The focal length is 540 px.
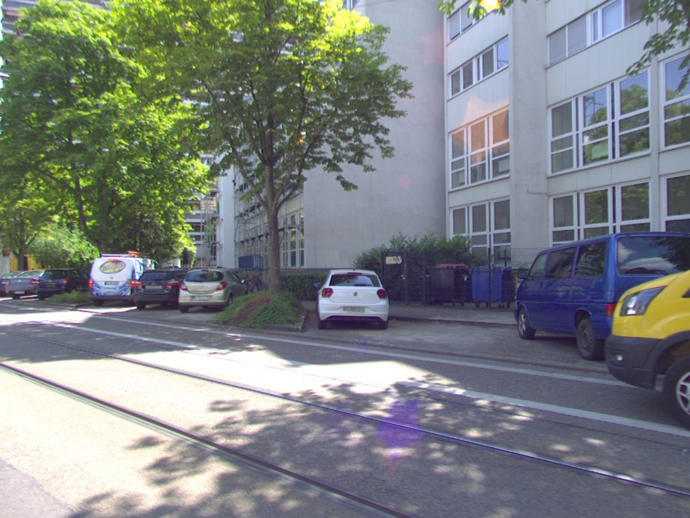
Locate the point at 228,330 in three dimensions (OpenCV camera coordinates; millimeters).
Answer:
(-2927, 1758, 14043)

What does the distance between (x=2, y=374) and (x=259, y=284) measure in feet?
64.9

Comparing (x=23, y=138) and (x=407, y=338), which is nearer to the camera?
(x=407, y=338)

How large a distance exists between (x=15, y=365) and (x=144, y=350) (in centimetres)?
211

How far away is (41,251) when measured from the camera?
43.8 meters

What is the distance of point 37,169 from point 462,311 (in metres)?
20.5

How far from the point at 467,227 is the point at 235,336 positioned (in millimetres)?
15531

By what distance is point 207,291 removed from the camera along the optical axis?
60.0 ft

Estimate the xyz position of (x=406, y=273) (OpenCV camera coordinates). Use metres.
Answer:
(2.39, 0.53, 20.83)

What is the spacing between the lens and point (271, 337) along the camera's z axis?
12.7m

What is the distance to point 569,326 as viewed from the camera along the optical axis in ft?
29.2

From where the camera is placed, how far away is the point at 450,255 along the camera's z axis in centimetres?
2137

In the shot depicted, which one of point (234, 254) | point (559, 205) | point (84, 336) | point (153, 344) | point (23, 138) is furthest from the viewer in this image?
point (234, 254)

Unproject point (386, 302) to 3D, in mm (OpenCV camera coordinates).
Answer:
(1001, 1004, 12962)

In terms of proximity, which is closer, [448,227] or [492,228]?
[492,228]

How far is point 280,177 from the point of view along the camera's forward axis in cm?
1950

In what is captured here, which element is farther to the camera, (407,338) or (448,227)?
(448,227)

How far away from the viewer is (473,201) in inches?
985

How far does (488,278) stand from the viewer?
17.1 m

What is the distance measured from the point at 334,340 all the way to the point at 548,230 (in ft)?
47.3

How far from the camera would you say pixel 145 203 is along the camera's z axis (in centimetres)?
3121

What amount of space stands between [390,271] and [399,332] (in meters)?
7.16

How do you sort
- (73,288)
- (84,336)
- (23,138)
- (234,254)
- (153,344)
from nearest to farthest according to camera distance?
(153,344), (84,336), (23,138), (73,288), (234,254)
